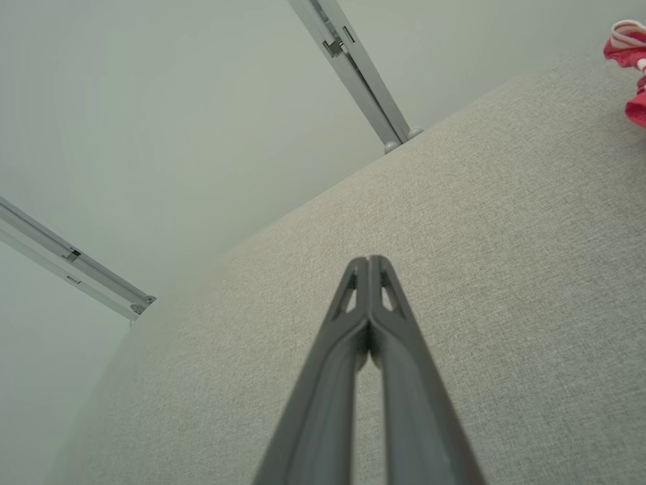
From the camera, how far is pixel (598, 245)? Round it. Looks like 20 centimetres.
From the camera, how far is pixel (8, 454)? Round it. Looks like 77 centimetres.
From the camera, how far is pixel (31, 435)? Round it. Looks like 82 centimetres.
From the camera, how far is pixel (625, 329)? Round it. Looks like 17 centimetres.
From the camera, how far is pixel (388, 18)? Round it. Looks like 67 centimetres.
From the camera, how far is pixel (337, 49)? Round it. Looks like 72 centimetres.
